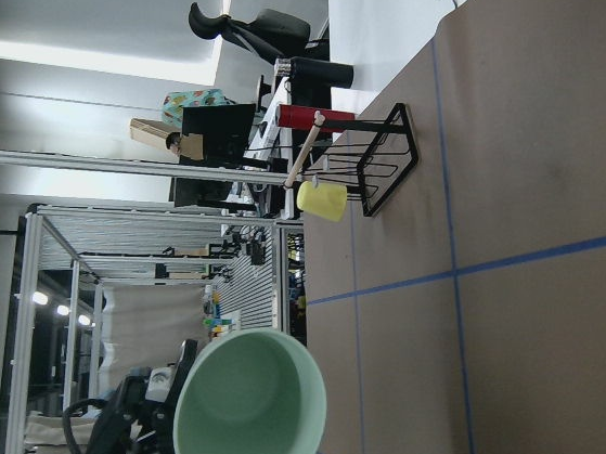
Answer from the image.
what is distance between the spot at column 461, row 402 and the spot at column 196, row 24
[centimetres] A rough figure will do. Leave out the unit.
263

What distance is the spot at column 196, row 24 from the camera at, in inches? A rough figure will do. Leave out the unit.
110

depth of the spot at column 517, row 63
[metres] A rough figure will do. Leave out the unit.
0.62

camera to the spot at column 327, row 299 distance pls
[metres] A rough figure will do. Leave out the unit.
1.31

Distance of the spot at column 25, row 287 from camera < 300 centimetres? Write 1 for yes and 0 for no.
1

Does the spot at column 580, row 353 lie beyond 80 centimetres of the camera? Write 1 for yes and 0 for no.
0

